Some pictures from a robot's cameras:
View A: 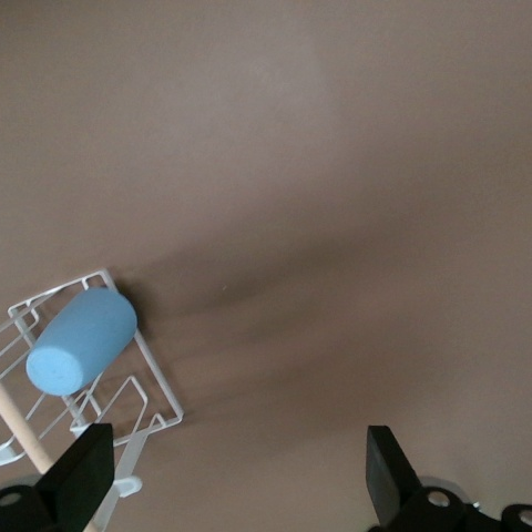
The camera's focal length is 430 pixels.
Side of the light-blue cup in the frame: left.
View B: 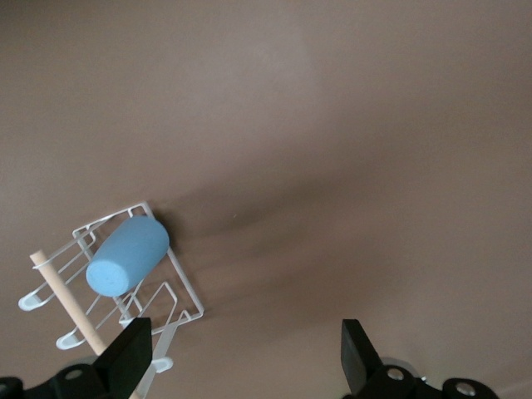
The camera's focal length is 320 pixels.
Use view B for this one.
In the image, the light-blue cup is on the left.
